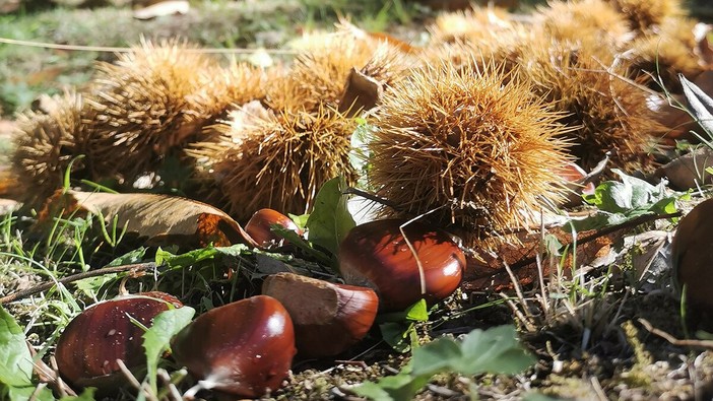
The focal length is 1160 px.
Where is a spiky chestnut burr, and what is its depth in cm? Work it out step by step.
Position in the image: (466, 149)
Edge pixels: (375, 131), (560, 168)
Size in pixels = √((560 - 375)² + (168 - 131)²) = 189 px
Actual size ≈ 5.2 cm
Depth = focal length · actual size / size in pixels = 1160 · 5.2 / 189 = 31.9 cm
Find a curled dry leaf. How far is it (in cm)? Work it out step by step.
Position in the image: (152, 217)
Edge pixels: (49, 201), (256, 244)
Size in pixels = √((256 - 49)² + (244 - 201)²) = 211 px
Actual size ≈ 6.9 cm
Depth = focal length · actual size / size in pixels = 1160 · 6.9 / 211 = 37.9 cm
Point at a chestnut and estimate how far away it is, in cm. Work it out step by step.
Position in the image: (108, 340)
Edge pixels: (64, 378), (164, 292)
Size in pixels = √((164 - 64)² + (378 - 292)²) = 132 px
Actual size ≈ 3.4 cm
Depth = focal length · actual size / size in pixels = 1160 · 3.4 / 132 = 29.9 cm
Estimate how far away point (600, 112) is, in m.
0.382
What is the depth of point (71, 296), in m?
0.347
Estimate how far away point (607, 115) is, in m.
0.384
